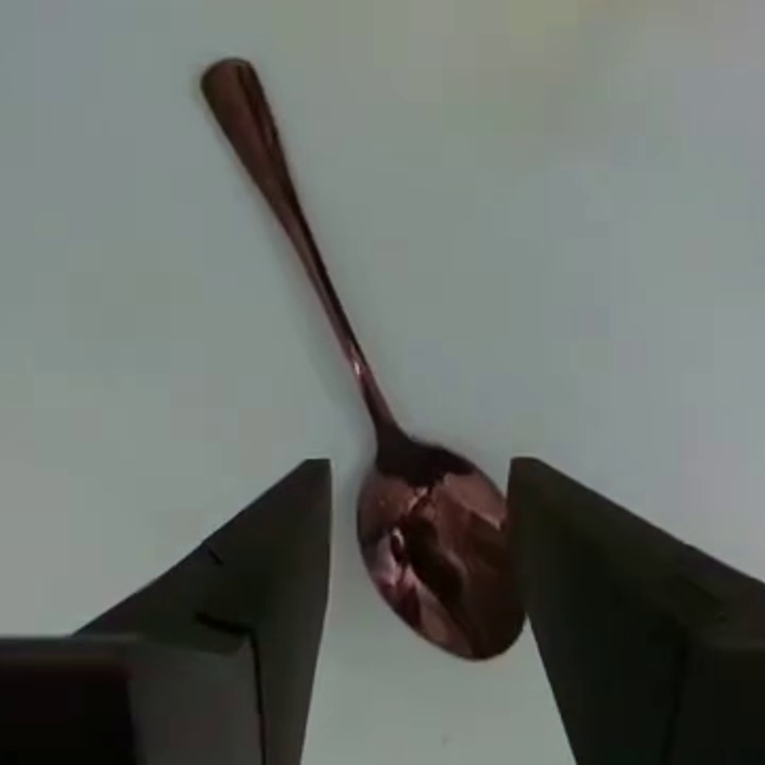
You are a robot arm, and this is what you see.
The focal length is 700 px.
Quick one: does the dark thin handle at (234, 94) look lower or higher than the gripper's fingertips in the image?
In the image, the dark thin handle at (234, 94) appears higher than the gripper's fingertips.
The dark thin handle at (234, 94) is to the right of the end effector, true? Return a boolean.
False
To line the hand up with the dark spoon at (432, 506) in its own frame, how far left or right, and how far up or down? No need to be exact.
Move 1 cm right and 4 cm down.
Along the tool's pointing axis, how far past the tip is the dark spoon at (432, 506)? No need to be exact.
6 cm.
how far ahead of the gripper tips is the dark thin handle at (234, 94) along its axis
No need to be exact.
Around 12 cm forward.
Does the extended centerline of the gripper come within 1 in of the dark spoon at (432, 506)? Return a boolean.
False
